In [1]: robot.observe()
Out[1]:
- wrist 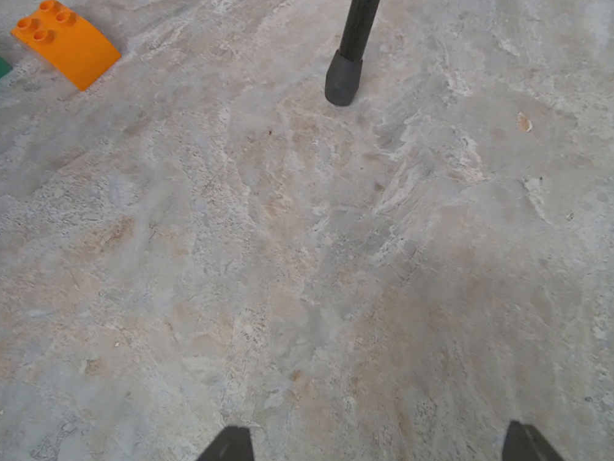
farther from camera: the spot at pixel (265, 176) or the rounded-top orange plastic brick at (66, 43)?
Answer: the rounded-top orange plastic brick at (66, 43)
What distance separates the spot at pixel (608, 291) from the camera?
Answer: 6.7 inches.
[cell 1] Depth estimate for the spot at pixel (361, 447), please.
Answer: Close to 6.8 inches.
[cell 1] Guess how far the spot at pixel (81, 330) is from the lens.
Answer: Maybe 8.6 inches.
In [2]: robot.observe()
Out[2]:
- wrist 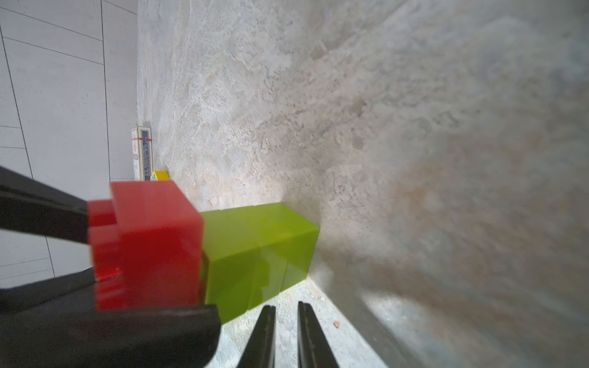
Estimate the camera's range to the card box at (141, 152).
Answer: Roughly 14.2 inches from the viewpoint.
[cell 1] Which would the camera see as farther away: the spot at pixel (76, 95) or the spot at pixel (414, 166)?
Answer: The spot at pixel (76, 95) is further.
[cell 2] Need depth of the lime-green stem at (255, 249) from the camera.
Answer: The lime-green stem at (255, 249) sits about 3.0 inches away.
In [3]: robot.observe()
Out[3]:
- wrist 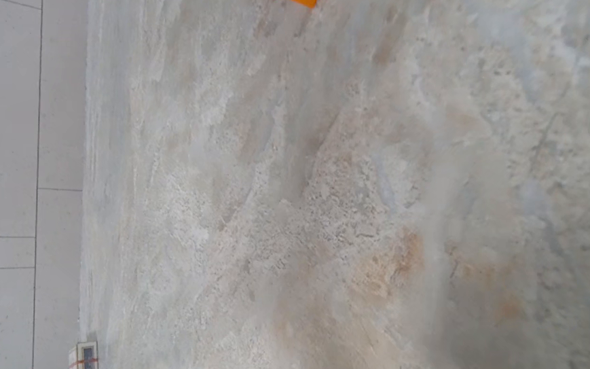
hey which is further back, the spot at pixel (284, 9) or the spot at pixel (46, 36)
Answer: The spot at pixel (46, 36) is deeper.
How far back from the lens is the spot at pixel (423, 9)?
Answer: That's 5.1 inches.
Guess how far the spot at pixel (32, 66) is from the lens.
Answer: Roughly 25.5 inches from the viewpoint.
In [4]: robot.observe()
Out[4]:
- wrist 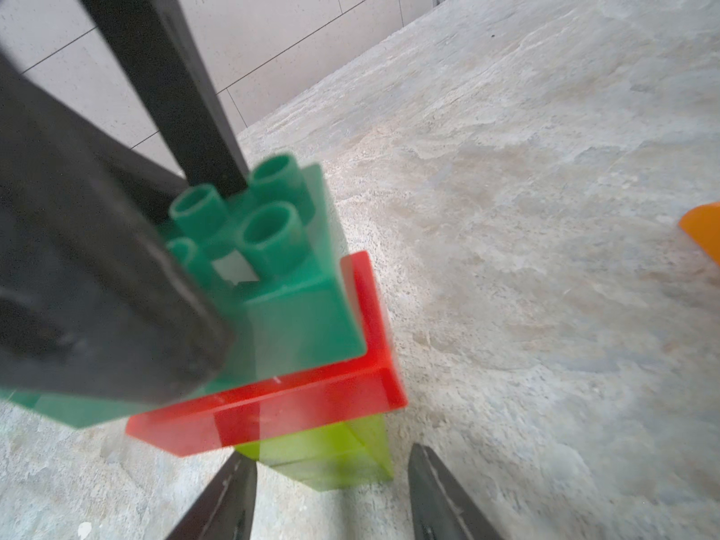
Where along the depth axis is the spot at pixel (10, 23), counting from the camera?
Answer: The depth is 13.4 inches.
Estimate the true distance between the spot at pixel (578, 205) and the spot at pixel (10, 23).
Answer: Roughly 24.3 inches in a straight line.
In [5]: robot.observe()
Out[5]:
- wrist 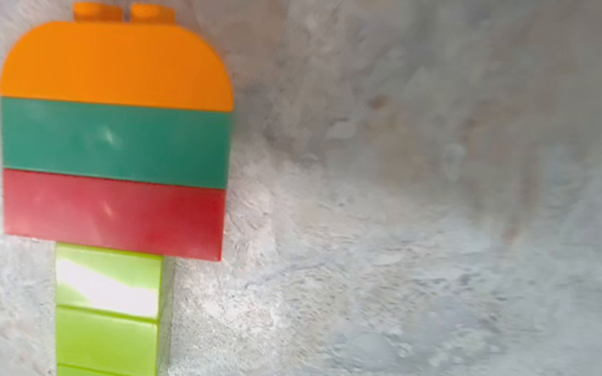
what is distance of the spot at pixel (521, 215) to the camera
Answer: 6.7 inches from the camera.
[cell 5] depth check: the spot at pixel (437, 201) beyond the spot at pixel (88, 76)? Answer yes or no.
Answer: yes
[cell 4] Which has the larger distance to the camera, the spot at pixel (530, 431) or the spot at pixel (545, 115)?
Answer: The spot at pixel (545, 115), by depth.
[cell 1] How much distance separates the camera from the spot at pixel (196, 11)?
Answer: Approximately 11.2 inches.
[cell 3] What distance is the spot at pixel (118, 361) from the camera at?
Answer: Estimated at 17.0 inches.
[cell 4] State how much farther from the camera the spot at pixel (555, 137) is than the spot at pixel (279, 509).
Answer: That's about 3.8 inches.
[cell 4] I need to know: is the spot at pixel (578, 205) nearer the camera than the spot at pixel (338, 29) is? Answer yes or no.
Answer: yes
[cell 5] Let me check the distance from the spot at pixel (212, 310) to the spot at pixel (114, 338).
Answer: About 1.7 inches, straight-line.
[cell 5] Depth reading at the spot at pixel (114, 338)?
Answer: I'd estimate 5.1 inches.
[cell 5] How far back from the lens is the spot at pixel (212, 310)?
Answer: Maybe 6.7 inches.
